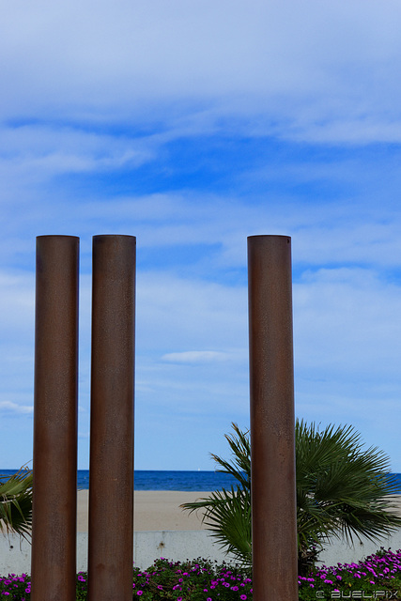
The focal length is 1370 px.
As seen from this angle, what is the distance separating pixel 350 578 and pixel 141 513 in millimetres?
26500

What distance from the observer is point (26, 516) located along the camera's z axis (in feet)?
43.4

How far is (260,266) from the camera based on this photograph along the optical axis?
1215 cm

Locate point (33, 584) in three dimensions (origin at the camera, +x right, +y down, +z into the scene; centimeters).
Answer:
(-144, 245, 1183)

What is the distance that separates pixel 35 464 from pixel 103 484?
647 mm

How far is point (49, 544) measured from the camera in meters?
11.7

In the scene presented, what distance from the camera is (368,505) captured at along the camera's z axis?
551 inches

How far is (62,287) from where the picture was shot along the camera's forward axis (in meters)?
12.0

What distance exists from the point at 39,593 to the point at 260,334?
2.93 m

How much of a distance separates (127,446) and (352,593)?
4003mm

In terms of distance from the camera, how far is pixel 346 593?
576 inches

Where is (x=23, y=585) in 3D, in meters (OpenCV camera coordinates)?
(-1.95, 3.15, 15.14)

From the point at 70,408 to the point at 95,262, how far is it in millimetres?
1311

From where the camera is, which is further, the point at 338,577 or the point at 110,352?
the point at 338,577

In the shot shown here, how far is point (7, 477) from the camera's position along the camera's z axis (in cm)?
1294

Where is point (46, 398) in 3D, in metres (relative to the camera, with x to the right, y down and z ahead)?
(-1.33, 0.85, 11.84)

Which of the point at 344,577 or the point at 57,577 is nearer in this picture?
the point at 57,577

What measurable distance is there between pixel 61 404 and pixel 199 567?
478cm

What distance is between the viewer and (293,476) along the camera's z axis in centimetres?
1199

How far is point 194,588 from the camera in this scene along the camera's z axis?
14.6 metres
